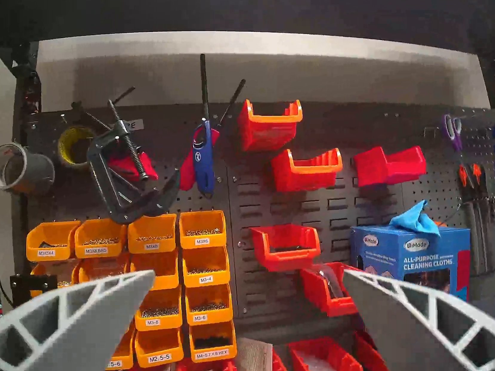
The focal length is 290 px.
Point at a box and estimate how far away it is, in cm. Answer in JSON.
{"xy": [435, 262], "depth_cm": 52.0}
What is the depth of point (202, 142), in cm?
54.8
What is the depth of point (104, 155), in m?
0.52
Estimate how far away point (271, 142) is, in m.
0.59
